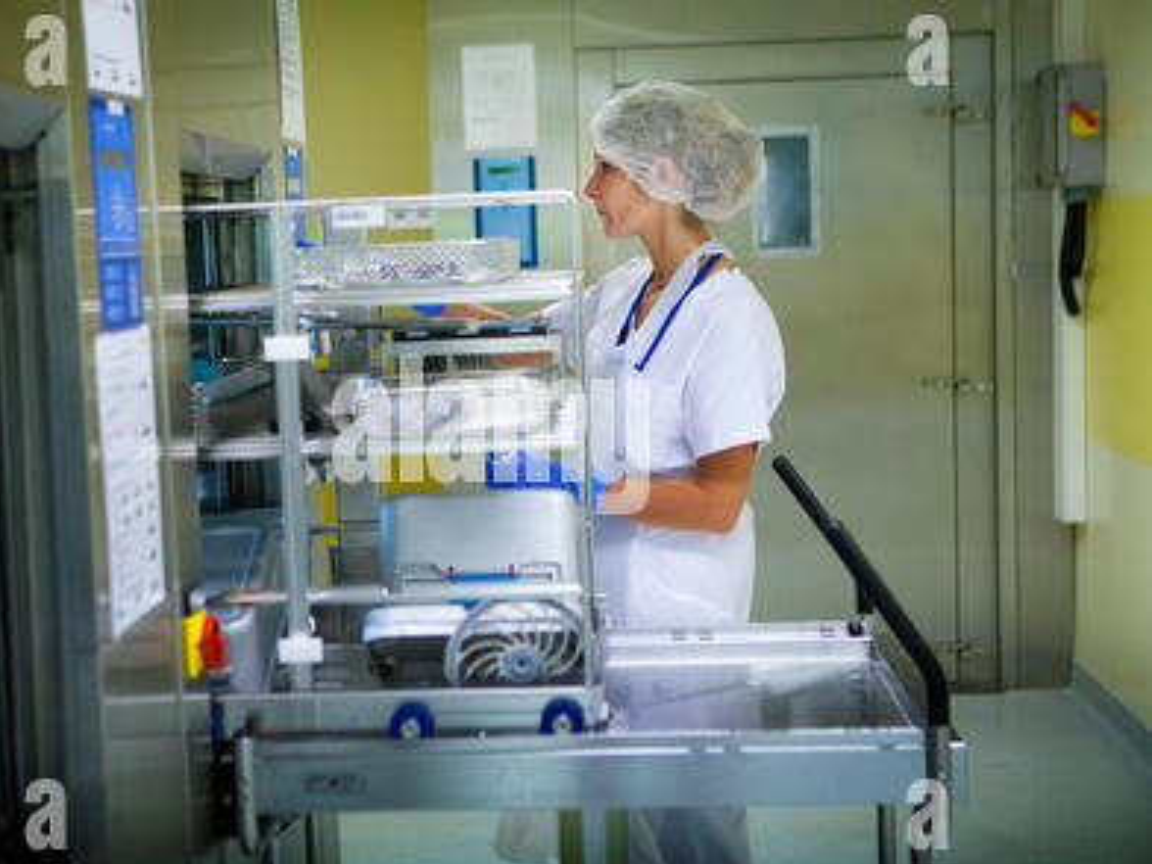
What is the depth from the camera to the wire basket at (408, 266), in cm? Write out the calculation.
Edge pixels: (296, 267), (519, 259)
Physical span across the line of sight ≈ 29.3 cm
Span in pixels = √((519 − 296)² + (267 − 259)²) = 223 px
Focal length ≈ 1740 px
Depth = focal length × physical span ÷ span in pixels = 1740 × 29.3 ÷ 223 = 228.6 cm
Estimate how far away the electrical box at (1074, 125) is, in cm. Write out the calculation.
Edge pixels: (1070, 61), (1070, 190)
Physical span across the line of sight ≈ 33.7 cm
Span in pixels = 190 − 61 = 129 px
Depth = focal length × physical span ÷ span in pixels = 1740 × 33.7 ÷ 129 = 454.6 cm
